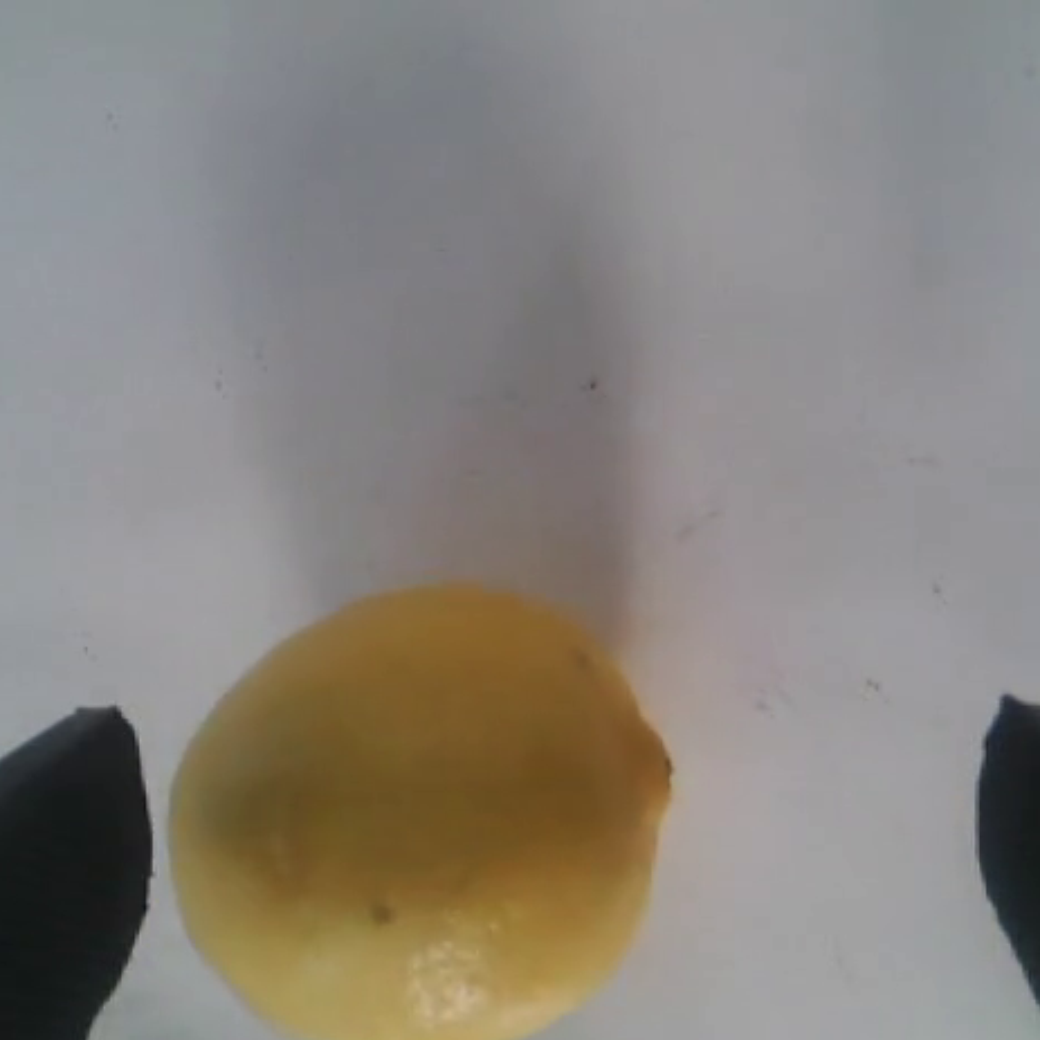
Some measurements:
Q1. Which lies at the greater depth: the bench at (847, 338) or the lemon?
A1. the bench

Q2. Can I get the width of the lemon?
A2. approximately 5.9 centimetres

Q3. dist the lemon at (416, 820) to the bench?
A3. approximately 8.9 centimetres

